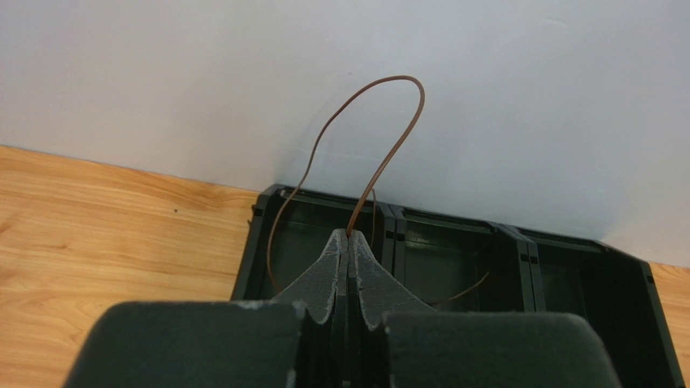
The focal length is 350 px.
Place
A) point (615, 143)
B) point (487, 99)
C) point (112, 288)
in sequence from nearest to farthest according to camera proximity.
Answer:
1. point (487, 99)
2. point (615, 143)
3. point (112, 288)

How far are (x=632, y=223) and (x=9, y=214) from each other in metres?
0.61

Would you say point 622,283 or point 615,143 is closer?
point 615,143

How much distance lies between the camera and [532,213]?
1.147 ft

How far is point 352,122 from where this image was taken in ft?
0.85

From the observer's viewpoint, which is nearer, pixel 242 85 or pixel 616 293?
pixel 242 85

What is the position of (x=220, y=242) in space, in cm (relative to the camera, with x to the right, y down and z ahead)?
(-13.2, 4.6, 35.7)

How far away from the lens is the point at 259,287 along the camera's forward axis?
1.033 feet

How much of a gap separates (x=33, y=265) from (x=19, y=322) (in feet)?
0.17

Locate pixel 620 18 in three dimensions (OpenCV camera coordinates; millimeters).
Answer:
(127, -84, 163)

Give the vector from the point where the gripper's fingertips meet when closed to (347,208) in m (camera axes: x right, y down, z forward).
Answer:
(-0.002, -0.008, 0.198)

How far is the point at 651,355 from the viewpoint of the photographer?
29.7 cm

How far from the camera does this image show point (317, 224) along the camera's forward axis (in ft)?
1.23

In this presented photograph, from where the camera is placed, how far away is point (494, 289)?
342 millimetres

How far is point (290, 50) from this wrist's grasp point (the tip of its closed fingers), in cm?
12.5

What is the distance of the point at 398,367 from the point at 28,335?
405mm

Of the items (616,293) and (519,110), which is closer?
(519,110)

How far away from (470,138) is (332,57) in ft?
0.39

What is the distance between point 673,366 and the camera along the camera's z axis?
0.28 meters

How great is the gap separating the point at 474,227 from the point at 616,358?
180 mm

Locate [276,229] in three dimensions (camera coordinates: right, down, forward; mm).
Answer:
(-77, 34, 369)

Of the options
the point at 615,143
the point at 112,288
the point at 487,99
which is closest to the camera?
the point at 487,99

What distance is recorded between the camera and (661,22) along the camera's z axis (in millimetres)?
162

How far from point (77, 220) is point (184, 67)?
8.98 inches

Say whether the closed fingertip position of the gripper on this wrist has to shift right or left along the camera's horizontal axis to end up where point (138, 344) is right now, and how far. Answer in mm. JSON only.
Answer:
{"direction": "left", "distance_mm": 18}

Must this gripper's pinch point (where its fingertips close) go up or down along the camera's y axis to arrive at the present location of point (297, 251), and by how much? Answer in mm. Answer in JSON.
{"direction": "down", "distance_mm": 37}

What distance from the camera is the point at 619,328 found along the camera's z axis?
33.3 centimetres
